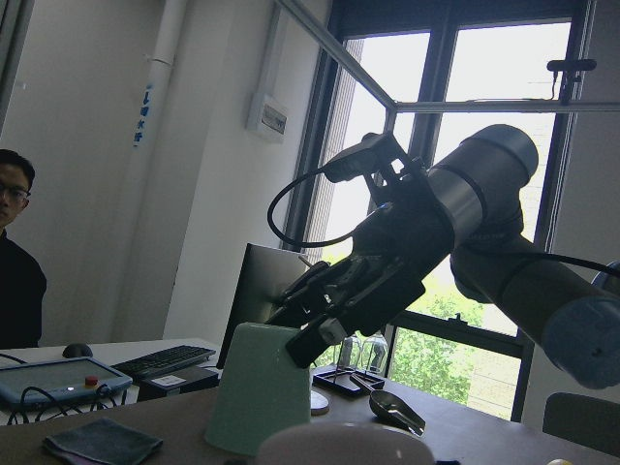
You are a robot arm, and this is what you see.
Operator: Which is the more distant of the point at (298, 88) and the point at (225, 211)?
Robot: point at (298, 88)
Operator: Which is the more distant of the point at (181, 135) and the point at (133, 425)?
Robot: point at (181, 135)
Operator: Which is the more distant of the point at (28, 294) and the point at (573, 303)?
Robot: point at (28, 294)
